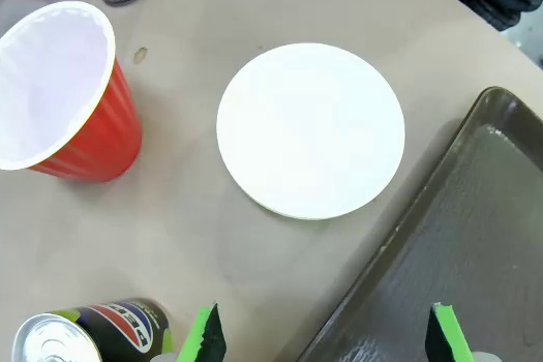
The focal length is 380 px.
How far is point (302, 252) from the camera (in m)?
0.252
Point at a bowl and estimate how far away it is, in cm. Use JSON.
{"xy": [310, 128], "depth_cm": 21.7}
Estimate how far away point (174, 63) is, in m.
0.262
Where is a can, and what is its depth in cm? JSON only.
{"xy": [83, 359], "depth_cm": 12.0}
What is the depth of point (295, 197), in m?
0.209
